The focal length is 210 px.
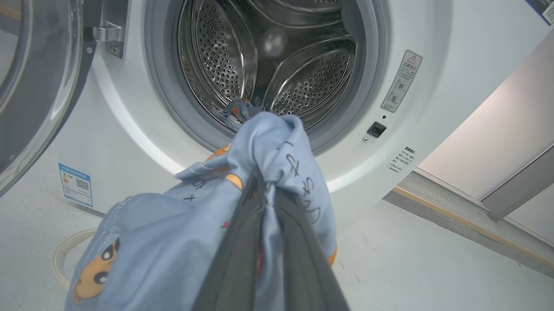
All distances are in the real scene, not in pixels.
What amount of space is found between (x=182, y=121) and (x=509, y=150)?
2.021 metres

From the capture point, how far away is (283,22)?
1.802 feet

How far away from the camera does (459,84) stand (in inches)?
10.68

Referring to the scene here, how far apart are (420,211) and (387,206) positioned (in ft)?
0.799

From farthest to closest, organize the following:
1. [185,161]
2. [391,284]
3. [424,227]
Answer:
1. [424,227]
2. [391,284]
3. [185,161]

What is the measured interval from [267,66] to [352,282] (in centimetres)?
73.9

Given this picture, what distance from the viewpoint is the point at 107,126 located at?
0.343 m

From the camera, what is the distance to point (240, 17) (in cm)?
56.6

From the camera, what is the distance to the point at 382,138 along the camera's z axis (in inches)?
13.38

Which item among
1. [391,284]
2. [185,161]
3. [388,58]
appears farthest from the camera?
[391,284]

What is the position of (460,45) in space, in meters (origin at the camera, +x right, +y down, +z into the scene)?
(0.222, -0.126, 0.245)

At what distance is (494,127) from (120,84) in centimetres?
191.8

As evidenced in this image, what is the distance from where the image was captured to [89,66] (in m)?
0.246

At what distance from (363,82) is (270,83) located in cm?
39.5

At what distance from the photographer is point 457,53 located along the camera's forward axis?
0.823 ft

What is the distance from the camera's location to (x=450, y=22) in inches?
9.26

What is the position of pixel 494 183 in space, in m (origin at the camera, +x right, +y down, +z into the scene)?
(1.641, 0.255, 1.520)

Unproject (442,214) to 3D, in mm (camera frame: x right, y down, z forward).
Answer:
(977, 380, 1223)

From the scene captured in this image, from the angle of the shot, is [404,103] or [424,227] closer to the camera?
[404,103]

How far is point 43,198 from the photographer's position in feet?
1.583

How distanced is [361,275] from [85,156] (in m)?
0.850

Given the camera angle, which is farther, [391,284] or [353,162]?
[391,284]

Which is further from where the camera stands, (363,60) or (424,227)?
(424,227)
